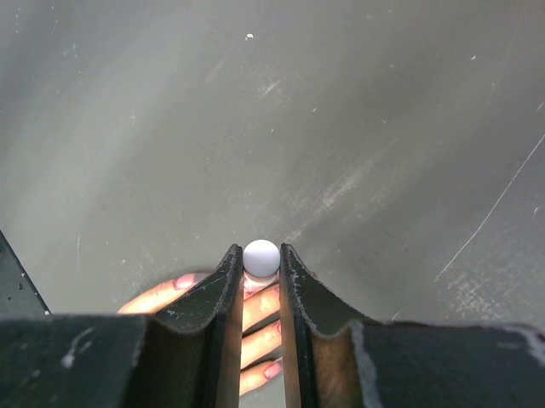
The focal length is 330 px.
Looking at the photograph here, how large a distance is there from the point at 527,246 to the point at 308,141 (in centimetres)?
11.9

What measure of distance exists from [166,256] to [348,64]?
6.78 inches

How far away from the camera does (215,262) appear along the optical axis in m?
0.221

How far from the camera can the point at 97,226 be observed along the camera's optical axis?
0.263 m

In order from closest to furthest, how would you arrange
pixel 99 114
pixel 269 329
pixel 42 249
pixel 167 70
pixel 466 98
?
pixel 466 98 → pixel 269 329 → pixel 167 70 → pixel 99 114 → pixel 42 249

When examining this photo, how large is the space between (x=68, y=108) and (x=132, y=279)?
14.9 cm

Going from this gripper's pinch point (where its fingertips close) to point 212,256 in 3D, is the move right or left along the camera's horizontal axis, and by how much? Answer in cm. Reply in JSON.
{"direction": "left", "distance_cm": 3.6}

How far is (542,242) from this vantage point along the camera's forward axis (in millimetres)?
151

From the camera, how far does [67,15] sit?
0.263m

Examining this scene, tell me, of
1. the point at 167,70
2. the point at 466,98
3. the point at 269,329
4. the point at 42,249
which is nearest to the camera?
the point at 466,98

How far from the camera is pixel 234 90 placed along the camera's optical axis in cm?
20.8

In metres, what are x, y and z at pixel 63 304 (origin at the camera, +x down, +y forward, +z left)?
(0.085, 0.285, 0.181)

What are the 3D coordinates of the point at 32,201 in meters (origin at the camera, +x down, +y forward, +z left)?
(-0.004, 0.294, 0.213)

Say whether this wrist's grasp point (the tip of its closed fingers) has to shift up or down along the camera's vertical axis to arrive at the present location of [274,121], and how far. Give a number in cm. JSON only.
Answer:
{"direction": "up", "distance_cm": 7.1}

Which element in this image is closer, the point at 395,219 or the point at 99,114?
the point at 395,219

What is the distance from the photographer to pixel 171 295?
0.717 ft

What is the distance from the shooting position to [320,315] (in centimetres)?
7.5

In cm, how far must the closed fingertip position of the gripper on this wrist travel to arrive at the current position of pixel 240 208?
6.7

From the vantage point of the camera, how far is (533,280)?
0.153 meters

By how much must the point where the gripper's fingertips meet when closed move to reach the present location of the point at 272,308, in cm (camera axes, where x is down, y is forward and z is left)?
(3.9, 4.3, -0.3)

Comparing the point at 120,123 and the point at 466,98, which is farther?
the point at 120,123

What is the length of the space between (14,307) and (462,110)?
39.3 cm

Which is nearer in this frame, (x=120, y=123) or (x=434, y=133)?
(x=434, y=133)

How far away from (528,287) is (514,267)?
0.035 ft

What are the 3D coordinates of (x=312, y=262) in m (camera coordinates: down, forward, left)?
(0.032, 0.195, -0.023)

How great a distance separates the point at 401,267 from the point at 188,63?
0.183m

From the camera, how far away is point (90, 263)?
269 millimetres
